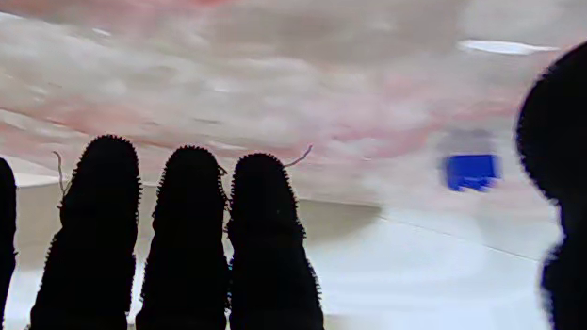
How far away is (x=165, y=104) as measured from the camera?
32.2 cm

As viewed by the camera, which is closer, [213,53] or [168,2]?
[168,2]

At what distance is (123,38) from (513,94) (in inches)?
8.88

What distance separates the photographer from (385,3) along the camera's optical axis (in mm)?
229

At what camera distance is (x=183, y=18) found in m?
0.228

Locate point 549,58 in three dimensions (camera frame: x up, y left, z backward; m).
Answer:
(0.054, -0.123, -0.289)

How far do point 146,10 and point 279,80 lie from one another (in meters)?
0.098

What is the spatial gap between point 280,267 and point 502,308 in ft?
2.206

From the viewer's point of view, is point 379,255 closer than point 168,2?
No

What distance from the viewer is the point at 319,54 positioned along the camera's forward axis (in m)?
0.269

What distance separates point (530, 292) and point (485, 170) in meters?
0.360

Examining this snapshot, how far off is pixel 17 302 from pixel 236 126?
0.255 metres

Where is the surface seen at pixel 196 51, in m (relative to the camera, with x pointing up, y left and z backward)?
(0.058, 0.050, -0.258)

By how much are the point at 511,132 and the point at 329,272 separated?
282 millimetres

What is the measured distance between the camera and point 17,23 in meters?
0.220

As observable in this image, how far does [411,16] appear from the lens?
9.50 inches

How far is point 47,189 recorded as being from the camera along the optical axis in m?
0.473

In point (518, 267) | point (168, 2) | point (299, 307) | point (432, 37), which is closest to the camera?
point (299, 307)

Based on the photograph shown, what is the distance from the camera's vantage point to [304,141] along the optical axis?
40.1 cm

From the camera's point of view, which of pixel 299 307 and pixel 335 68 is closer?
pixel 299 307

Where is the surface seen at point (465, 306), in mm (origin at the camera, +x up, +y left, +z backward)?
(-169, -198, -696)

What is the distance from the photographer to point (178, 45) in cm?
25.0

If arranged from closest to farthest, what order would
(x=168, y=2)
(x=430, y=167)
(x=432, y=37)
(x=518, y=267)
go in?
(x=168, y=2), (x=432, y=37), (x=430, y=167), (x=518, y=267)
